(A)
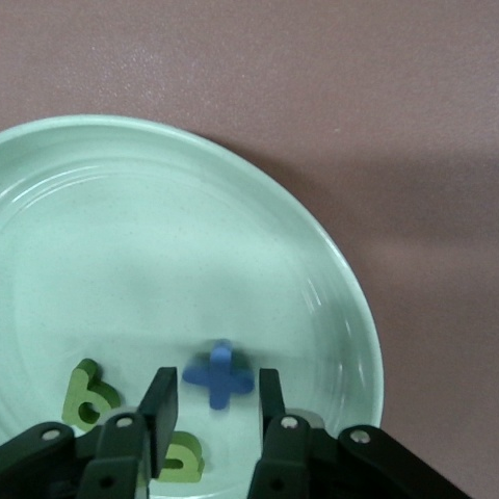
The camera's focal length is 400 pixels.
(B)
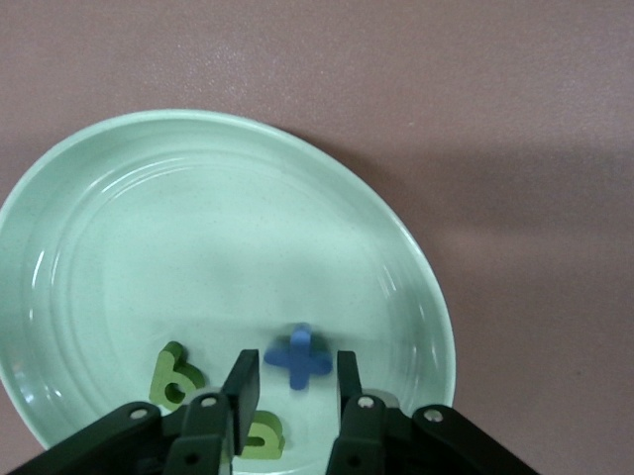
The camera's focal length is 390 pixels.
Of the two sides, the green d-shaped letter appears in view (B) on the left.
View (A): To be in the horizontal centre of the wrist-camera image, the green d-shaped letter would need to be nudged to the right.
